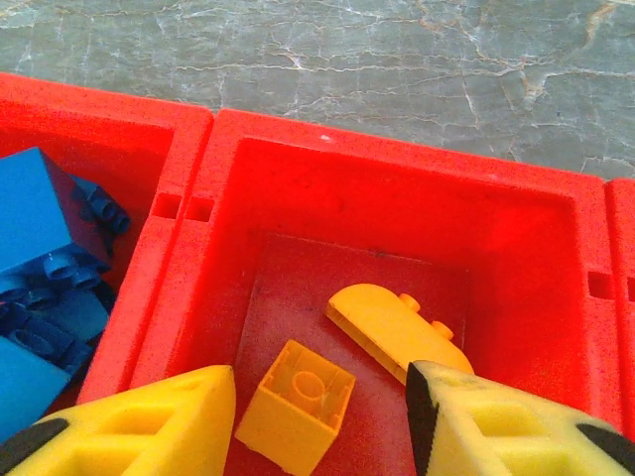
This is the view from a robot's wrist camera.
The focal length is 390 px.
[request] Pixel 154,406 or pixel 297,216: which one is nearer the camera?
[reply] pixel 154,406
[request] distance from camera to pixel 170,358? Round it.
[reply] about 0.10 meters
[request] Estimate the camera's range to pixel 166,205. Round it.
[reply] about 0.11 meters
[request] Measure pixel 252,78 to pixel 170,358, straight line. Round it.
[reply] about 0.17 meters
[request] Using depth, how far is pixel 154,406 from pixel 297,216? Round it.
[reply] about 0.10 meters
[request] Farther one, pixel 463,375 or pixel 64,31?
[reply] pixel 64,31
[request] How far off is pixel 252,78 from whoever took this picture? Round it.
[reply] about 0.22 meters
